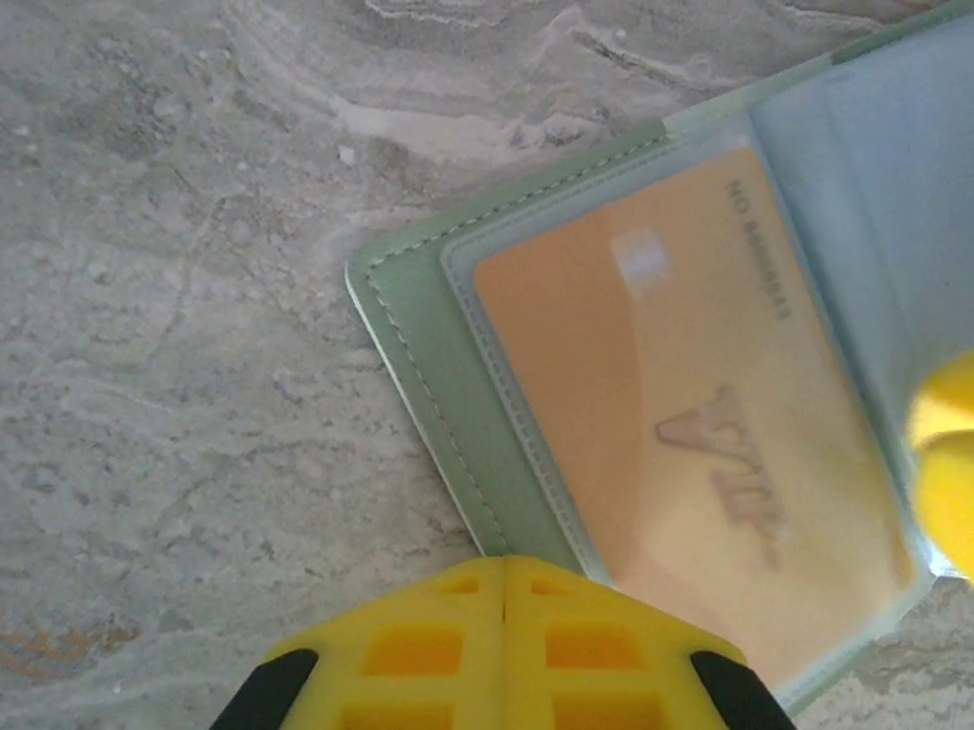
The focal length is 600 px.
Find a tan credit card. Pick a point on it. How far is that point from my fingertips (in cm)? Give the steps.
Where the fingertips would meet: at (502, 590), depth: about 9.3 cm
Tan credit card: at (658, 326), depth: about 9.7 cm
Forward = object depth - fingertip depth = 9.7 - 9.3 = 0.4 cm
Right of the fingertips: about 2.5 cm
Down from the fingertips: about -4.1 cm
Total distance = sqrt(forward^2 + right^2 + down^2) = sqrt(0.4^2 + 2.5^2 + (-4.1)^2) = 4.8 cm
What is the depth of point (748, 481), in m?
0.101
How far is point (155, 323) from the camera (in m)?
0.081
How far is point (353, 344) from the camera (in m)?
0.089
